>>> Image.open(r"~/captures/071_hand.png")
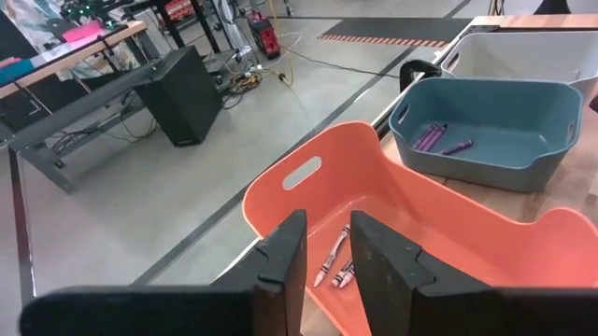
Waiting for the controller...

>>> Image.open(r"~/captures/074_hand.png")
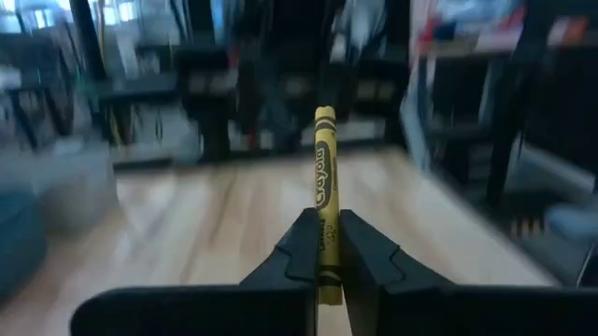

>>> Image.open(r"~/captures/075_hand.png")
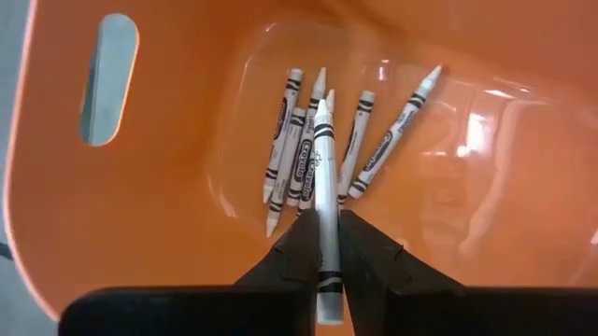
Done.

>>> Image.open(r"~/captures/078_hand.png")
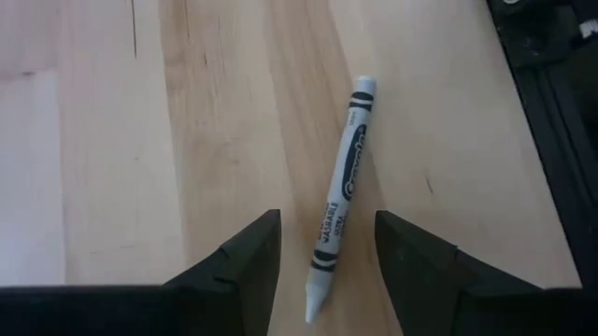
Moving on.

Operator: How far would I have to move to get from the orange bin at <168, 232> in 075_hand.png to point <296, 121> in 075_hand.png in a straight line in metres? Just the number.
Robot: 0.10
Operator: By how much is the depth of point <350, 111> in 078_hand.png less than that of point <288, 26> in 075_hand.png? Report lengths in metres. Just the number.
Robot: 0.08
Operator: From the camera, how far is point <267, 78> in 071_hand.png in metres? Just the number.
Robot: 2.91
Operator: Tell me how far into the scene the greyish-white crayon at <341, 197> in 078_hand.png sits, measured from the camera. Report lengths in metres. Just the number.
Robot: 0.11
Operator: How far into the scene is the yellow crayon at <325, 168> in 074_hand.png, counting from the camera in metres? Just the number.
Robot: 0.11
